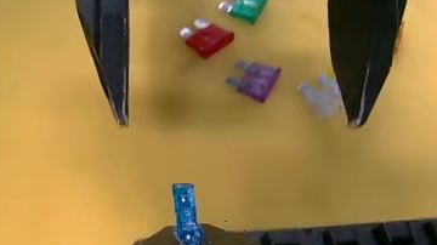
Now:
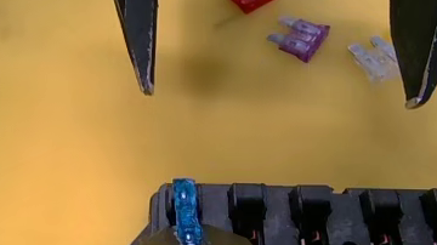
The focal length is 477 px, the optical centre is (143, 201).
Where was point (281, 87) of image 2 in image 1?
[242, 128]
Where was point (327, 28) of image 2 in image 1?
[278, 70]
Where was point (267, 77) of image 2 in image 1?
[229, 118]
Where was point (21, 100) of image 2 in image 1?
[2, 155]
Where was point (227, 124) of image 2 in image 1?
[198, 166]
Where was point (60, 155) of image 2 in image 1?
[46, 207]
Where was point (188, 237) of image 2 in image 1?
on the gripper
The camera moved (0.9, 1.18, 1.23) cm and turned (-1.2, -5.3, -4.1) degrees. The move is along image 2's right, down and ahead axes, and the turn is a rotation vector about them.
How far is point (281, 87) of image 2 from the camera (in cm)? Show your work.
In image 1: (242, 128)
Lens distortion: small
Corrected for the turn = (242, 128) rotated by (1.2, 5.3, 4.1) degrees = (295, 125)
Parallax in y = 125 − 87 = 38 px
Pixels from centre = 125 − 201 = -76 px
Depth = (focal length × move down − pixels from centre × move ahead) ÷ parallax = (477 × 1.18 − (-76) × 1.23) ÷ 38 = (562.86 − (-93.48)) ÷ 38 = 656.34 ÷ 38 = 17.3 cm
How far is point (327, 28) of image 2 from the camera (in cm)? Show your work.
In image 1: (278, 70)
Lens distortion: small
Corrected for the turn = (278, 70) rotated by (1.2, 5.3, 4.1) degrees = (338, 67)
Parallax in y = 67 − 28 = 39 px
Pixels from centre = 67 − 201 = -134 px
Depth = (focal length × move down − pixels from centre × move ahead) ÷ parallax = (477 × 1.18 − (-134) × 1.23) ÷ 39 = (562.86 − (-164.82)) ÷ 39 = 727.68 ÷ 39 = 18.7 cm
